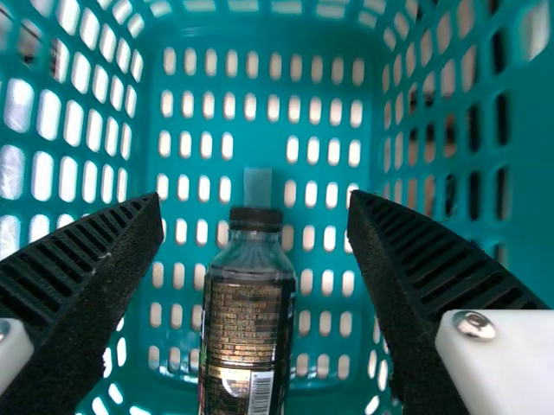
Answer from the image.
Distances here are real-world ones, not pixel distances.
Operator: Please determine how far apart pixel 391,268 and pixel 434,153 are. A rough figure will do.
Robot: 6 in.
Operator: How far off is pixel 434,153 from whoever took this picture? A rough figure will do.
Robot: 8 in.
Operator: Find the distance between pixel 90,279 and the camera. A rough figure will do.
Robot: 3 in.
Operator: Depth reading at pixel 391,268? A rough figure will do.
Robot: 4 in.
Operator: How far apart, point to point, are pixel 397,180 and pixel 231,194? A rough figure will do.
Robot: 5 in.
